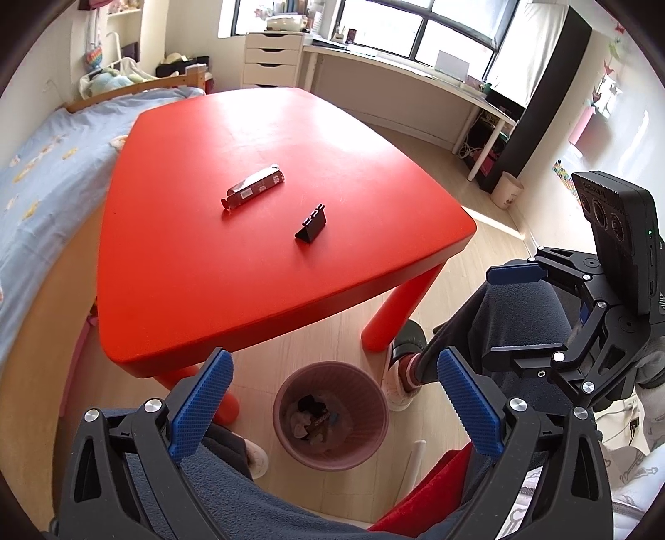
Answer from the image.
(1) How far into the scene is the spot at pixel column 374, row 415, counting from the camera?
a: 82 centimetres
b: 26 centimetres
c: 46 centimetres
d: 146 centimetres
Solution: c
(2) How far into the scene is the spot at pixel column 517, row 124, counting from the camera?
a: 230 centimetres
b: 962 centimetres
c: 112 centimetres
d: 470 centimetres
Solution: c
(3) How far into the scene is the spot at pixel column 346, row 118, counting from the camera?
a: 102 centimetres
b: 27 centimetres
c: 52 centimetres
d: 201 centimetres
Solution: c
